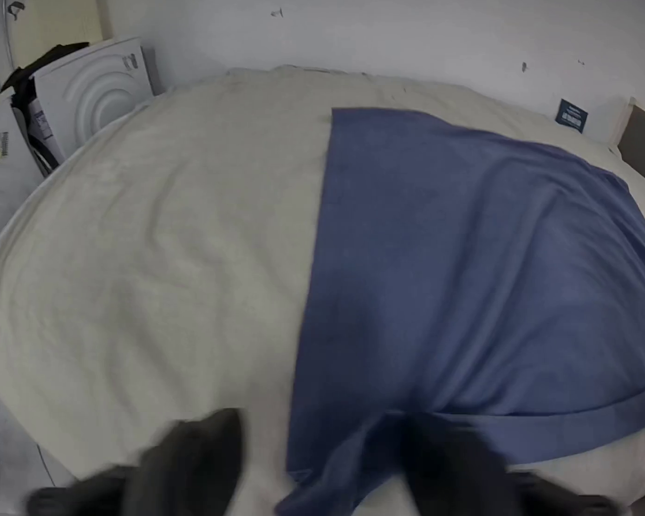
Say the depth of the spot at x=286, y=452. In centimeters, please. about 10.5 centimeters
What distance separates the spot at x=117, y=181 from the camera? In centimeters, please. about 29.9 centimeters
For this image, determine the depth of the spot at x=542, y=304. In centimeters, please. about 15.6 centimeters
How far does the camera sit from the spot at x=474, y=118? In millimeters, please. about 442 millimeters
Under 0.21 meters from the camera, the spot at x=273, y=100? no
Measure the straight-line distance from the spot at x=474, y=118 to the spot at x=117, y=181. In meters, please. about 0.639 meters
